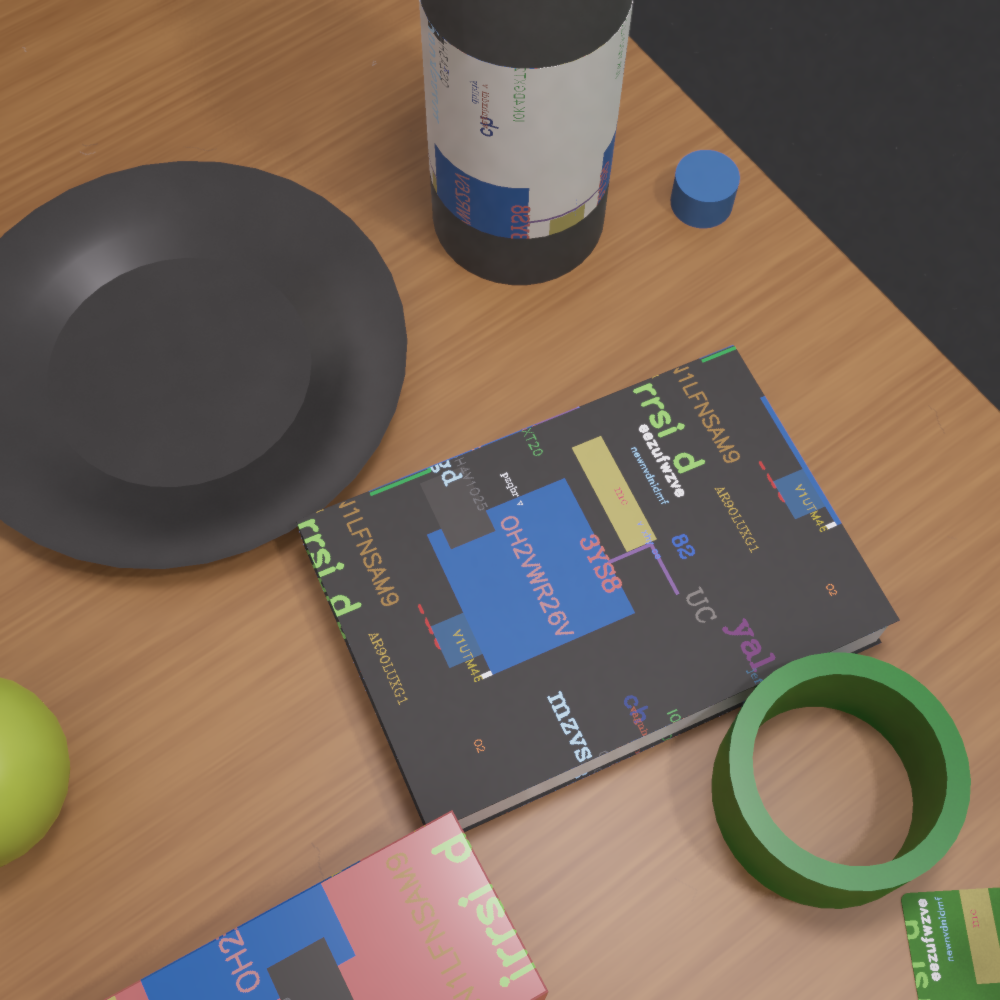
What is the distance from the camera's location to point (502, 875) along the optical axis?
1.867 feet

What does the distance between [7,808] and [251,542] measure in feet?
0.50

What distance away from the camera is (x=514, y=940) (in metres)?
0.49

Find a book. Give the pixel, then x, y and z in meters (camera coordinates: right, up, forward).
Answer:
[588, 587], at (0.038, -0.037, 0.589)

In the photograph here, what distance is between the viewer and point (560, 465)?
2.009 ft

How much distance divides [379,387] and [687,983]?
0.29 meters

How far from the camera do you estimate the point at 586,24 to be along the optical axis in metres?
0.53

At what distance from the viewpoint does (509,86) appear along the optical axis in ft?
1.82

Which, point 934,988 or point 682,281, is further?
point 682,281

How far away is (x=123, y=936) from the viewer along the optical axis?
558 mm

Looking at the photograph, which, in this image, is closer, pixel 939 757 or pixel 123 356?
pixel 939 757

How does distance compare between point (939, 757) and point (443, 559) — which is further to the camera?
point (443, 559)

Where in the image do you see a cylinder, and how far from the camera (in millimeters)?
(704, 188), 685 millimeters

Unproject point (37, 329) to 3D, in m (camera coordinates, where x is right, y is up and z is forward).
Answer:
(-0.223, 0.082, 0.666)

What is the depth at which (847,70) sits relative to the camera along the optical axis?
190.6 cm

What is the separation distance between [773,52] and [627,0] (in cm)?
147.3

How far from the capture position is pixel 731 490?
0.61 meters

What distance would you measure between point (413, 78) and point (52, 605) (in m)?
0.34

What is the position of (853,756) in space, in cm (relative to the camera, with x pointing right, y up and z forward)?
(15.1, -11.0, 59.1)
